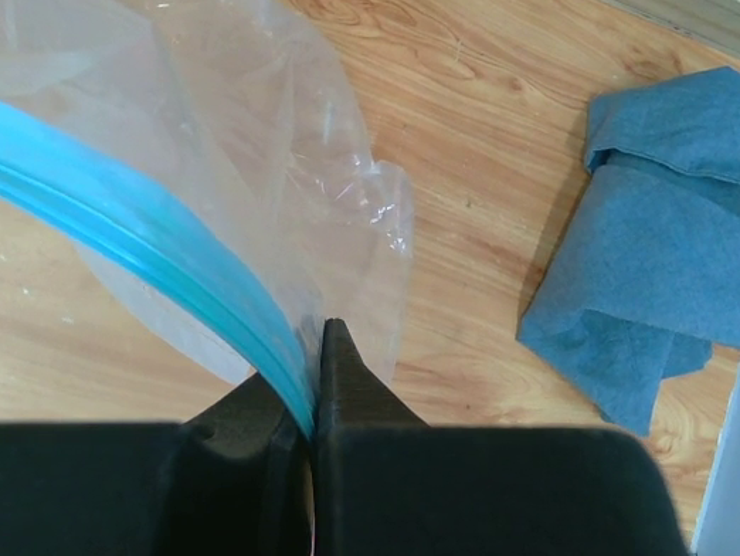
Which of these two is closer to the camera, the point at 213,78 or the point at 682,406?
the point at 213,78

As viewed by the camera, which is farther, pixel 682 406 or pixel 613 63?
pixel 682 406

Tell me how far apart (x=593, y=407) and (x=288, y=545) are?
1.267 ft

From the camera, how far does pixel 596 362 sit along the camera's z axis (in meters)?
0.38

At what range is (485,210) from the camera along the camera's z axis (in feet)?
1.21

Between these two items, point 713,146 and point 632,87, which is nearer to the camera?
point 713,146

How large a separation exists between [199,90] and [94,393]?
0.18m

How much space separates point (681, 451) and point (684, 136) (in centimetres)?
24.3

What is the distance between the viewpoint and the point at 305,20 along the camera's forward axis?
322mm

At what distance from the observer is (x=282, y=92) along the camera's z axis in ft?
1.03

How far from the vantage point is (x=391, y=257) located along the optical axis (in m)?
0.35

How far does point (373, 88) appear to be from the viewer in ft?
1.12

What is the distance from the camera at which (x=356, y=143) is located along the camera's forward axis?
33.2 cm

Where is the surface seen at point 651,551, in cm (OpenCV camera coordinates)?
(1.5, 1.4, 3.0)

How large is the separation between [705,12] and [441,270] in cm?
25.8

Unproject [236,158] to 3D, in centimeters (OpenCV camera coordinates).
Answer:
(-7.4, -6.6, 29.8)

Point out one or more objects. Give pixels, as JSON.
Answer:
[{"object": "light-blue zipper", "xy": [84, 195]}]

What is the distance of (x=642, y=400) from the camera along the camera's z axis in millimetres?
385
